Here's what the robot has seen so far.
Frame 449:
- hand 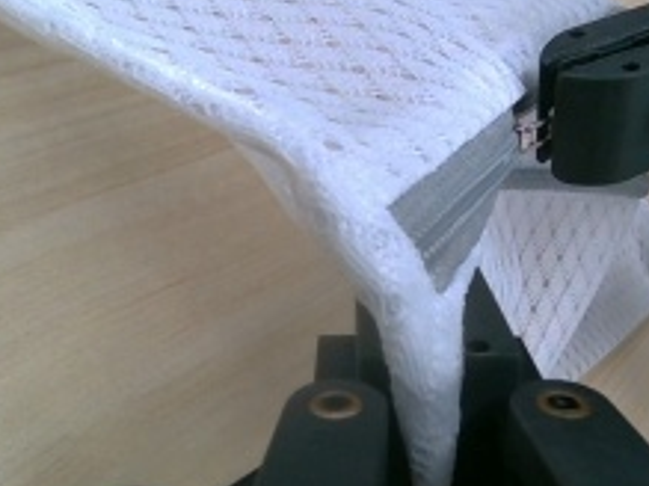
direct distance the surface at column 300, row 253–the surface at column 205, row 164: 3 cm.
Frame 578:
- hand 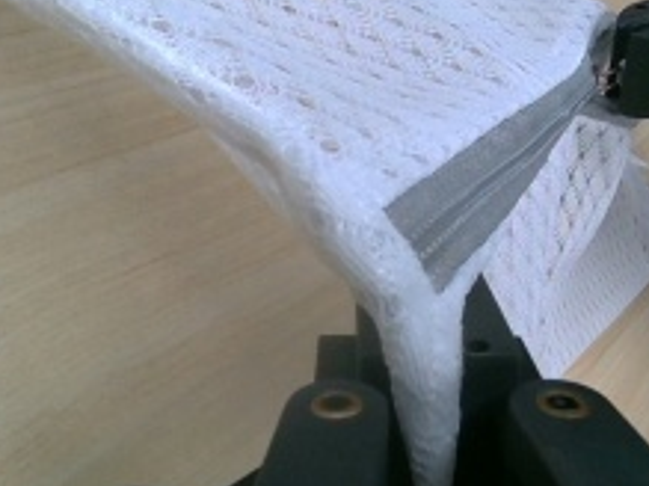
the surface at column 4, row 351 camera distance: 12 cm.
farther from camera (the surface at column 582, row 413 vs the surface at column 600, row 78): The surface at column 600, row 78.
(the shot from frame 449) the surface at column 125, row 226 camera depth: 14 cm.
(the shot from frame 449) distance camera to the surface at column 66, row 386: 13 cm.
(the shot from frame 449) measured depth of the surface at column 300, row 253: 17 cm.
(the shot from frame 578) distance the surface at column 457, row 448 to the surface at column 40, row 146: 11 cm.
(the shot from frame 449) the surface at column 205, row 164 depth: 16 cm.
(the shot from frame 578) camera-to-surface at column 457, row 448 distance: 8 cm.
